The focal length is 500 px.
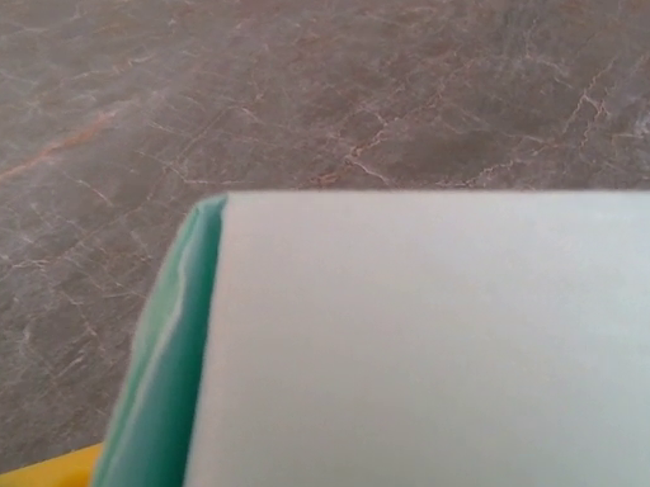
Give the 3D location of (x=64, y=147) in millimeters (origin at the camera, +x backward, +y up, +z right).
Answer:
(-209, 41, -111)

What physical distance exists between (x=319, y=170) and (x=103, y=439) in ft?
0.426

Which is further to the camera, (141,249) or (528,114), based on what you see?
(528,114)

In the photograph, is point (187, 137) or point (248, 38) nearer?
point (187, 137)

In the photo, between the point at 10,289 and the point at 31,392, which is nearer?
the point at 31,392

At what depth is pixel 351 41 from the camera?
28.8cm

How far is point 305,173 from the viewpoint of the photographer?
21.0 cm

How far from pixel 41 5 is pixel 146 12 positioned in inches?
2.44

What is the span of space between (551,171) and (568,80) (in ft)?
0.279

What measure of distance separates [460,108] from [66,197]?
0.185 m

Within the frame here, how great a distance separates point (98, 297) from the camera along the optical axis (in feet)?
0.531

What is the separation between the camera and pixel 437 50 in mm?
289

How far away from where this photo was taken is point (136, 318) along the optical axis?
0.518 feet

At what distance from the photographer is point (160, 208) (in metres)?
0.190

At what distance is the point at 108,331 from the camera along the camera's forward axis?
0.154 m

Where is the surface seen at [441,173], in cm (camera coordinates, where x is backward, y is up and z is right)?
(-21.8, 3.0, 5.0)

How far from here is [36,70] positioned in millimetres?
245
